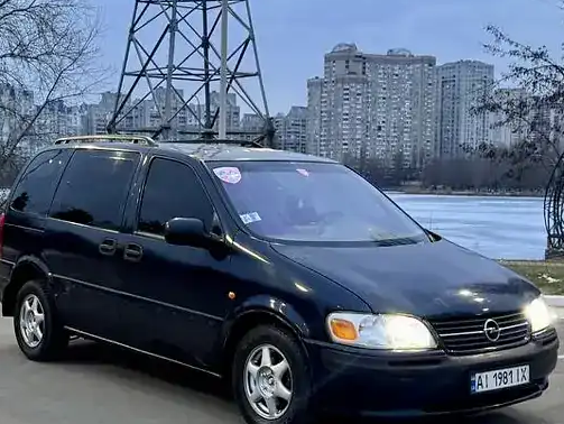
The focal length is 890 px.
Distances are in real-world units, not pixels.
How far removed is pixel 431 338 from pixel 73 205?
356 cm

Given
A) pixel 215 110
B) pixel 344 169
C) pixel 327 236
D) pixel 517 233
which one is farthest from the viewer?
pixel 517 233

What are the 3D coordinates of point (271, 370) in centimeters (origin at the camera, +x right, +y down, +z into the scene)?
(-6, 97, 544)

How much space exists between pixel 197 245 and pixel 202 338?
63cm

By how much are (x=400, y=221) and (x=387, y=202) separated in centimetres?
34

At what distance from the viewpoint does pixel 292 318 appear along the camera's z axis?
17.3ft

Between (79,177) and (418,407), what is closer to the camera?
(418,407)

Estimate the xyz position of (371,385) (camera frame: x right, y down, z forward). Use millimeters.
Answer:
(504, 974, 5007)

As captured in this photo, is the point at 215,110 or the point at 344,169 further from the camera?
the point at 215,110

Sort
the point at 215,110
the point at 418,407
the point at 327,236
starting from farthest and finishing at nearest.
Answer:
the point at 215,110 > the point at 327,236 > the point at 418,407

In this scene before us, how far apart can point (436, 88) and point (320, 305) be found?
30.3 m

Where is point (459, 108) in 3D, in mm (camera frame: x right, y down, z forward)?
(6468, -3783, 32983)

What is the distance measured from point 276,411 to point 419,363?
99cm

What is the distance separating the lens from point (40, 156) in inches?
323

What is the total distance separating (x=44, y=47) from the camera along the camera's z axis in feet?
85.7

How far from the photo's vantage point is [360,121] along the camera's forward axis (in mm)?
27176

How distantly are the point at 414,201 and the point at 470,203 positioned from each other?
10613 mm

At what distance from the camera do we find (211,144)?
7.45m

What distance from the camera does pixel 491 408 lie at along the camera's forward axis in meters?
5.38

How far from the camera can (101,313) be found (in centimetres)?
686

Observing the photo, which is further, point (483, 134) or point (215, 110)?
point (483, 134)

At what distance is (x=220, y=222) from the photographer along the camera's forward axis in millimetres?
6019

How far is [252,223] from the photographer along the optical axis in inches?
236
